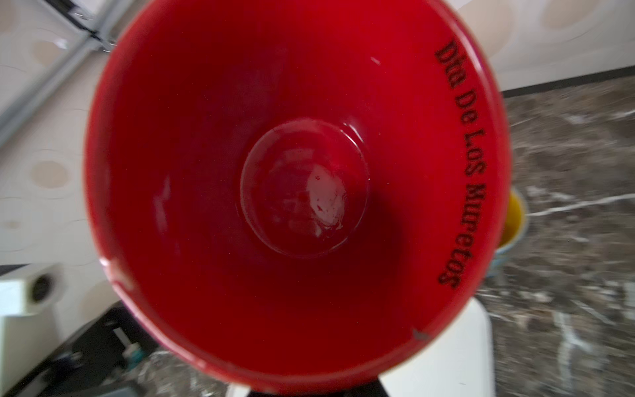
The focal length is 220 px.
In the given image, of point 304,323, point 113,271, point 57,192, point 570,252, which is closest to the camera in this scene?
point 113,271

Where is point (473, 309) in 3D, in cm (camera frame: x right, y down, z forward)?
(20.3, 13.7, 28.7)

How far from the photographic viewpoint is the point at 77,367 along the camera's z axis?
0.640ft

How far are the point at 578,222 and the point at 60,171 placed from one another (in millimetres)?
965

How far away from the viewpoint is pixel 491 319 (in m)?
0.280

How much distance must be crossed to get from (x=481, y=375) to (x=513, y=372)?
33 mm

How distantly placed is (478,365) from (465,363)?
1.4cm

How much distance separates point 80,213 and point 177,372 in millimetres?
428

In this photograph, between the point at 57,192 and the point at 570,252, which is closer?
the point at 570,252

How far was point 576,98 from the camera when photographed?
0.340 meters

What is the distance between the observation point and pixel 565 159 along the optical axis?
1.033ft

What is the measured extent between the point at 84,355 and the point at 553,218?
547 millimetres

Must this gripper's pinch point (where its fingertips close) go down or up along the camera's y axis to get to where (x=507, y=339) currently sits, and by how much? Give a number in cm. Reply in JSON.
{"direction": "down", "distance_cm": 11.1}

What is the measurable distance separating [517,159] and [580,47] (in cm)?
18.7

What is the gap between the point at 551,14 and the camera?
322 millimetres

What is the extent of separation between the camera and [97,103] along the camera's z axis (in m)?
0.053

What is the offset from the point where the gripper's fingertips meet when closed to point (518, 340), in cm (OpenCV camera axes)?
(24.0, 10.9, 16.7)

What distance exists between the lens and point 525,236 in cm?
30.0

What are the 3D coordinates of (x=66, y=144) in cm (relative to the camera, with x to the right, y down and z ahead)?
(-59.4, -11.7, 52.4)

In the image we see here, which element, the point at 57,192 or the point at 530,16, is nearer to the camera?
the point at 530,16

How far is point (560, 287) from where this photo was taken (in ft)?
0.866

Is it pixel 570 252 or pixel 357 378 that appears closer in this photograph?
pixel 357 378

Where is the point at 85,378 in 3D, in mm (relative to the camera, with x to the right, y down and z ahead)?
(-210, 154, 200)

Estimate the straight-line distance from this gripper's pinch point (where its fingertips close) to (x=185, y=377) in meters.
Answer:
0.570

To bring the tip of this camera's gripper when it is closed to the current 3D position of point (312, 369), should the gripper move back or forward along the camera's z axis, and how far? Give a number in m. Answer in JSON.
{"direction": "back", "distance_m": 0.038}

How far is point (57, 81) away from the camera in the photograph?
495 millimetres

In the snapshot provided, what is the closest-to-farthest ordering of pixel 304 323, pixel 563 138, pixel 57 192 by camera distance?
pixel 304 323 → pixel 563 138 → pixel 57 192
